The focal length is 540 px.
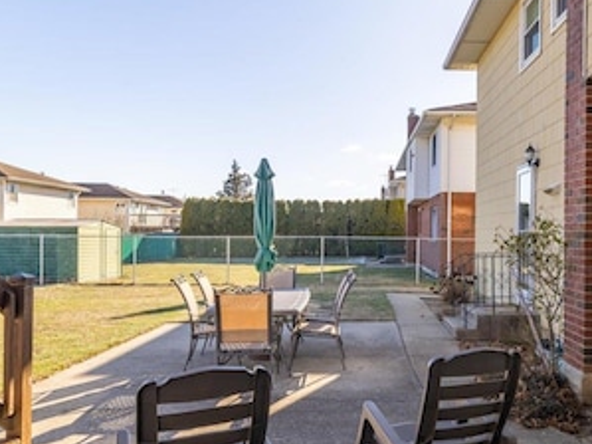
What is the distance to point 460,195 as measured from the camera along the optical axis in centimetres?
1633

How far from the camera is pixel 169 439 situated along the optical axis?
7.55 feet

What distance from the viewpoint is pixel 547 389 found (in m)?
4.74

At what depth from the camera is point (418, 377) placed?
19.8 ft

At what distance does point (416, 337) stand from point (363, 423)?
5.16m

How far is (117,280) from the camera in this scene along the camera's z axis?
62.8 ft

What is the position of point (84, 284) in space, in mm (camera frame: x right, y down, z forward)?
(-6364, 1973, 17754)

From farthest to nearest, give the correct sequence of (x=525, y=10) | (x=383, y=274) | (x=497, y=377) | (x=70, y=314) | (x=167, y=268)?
1. (x=167, y=268)
2. (x=383, y=274)
3. (x=70, y=314)
4. (x=525, y=10)
5. (x=497, y=377)

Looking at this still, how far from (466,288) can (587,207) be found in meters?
5.81

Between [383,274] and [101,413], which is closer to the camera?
[101,413]

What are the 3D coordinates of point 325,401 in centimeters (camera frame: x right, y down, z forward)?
(33, 180, 534)

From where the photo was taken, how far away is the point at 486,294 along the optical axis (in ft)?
31.3

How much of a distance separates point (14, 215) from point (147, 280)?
11.0m

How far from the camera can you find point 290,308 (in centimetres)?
691

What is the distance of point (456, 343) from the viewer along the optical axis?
24.1 feet

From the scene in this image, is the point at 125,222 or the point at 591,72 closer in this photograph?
the point at 591,72

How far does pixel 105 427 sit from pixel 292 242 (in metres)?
26.1

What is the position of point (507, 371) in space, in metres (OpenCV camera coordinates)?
(1.10, 0.77, 2.61)

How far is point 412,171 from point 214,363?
1756 centimetres

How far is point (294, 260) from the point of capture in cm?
2916

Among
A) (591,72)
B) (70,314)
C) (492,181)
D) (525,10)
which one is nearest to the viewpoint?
(591,72)

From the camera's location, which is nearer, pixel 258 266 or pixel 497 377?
pixel 497 377

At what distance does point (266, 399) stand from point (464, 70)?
36.2 ft
